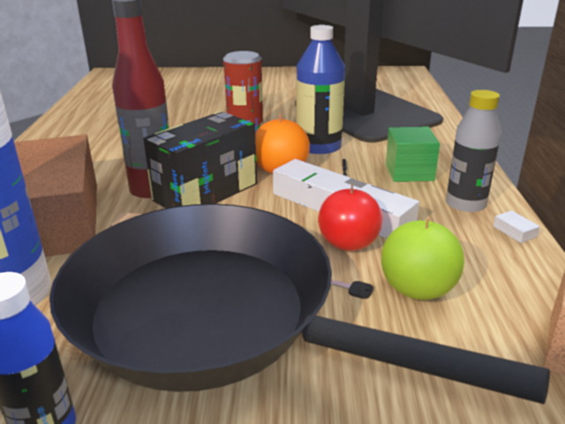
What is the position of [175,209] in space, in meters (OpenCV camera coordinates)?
(-0.112, -0.002, 0.587)

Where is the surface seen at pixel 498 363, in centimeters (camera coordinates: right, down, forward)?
(13.7, 9.6, 35.7)

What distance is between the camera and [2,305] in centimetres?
33.1

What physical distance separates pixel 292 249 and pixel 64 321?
0.217 m

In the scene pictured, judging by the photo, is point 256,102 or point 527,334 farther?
point 256,102

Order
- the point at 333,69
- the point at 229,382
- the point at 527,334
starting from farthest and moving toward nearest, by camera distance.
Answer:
the point at 333,69 > the point at 527,334 > the point at 229,382

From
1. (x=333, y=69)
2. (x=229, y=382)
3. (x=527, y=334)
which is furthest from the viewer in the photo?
(x=333, y=69)

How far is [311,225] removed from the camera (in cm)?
63.9

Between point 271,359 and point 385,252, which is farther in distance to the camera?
point 385,252

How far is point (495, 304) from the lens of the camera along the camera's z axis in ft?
1.693

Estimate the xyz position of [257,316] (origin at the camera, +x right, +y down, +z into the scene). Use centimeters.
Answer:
(-2.2, 9.3, 49.8)

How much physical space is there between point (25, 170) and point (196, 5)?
2.188 feet

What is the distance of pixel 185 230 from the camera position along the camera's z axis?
588mm

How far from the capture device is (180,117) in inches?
37.21

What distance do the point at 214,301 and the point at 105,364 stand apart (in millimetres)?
133

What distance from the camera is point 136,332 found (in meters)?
0.482

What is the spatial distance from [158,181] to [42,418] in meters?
0.338

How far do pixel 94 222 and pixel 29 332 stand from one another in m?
0.301

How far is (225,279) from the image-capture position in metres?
0.546

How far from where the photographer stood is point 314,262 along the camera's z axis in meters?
0.518

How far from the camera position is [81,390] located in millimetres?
431

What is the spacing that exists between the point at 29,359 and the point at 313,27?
1.854ft

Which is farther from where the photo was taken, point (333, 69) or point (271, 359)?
point (333, 69)
